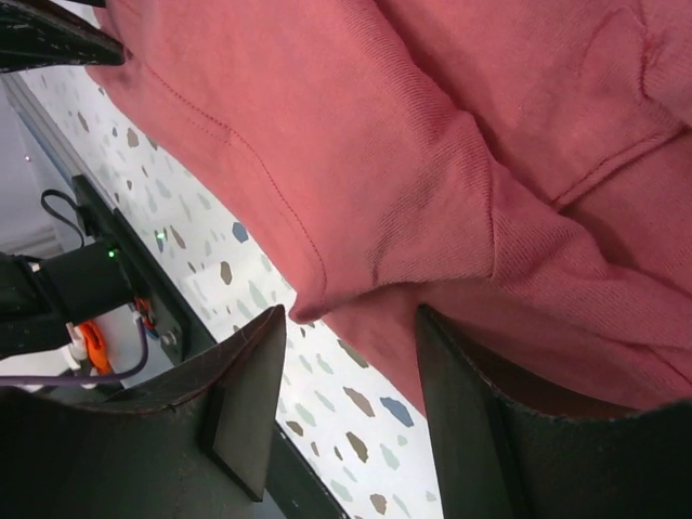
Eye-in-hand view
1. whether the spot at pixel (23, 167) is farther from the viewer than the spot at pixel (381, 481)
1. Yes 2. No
1
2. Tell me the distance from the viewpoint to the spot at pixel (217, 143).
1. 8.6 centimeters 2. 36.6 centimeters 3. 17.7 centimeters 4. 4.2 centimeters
3
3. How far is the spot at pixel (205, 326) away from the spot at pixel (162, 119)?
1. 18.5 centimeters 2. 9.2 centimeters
1
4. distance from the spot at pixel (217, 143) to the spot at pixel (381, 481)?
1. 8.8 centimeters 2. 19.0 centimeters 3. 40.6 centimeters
2
